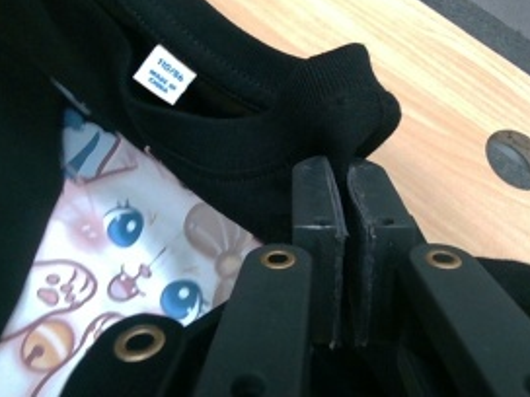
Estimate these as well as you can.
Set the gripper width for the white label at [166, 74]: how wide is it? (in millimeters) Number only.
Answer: 14
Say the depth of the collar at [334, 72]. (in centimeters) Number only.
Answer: 9.8
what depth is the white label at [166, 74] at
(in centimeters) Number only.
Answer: 12.2
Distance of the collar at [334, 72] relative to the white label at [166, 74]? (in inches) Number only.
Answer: 2.1
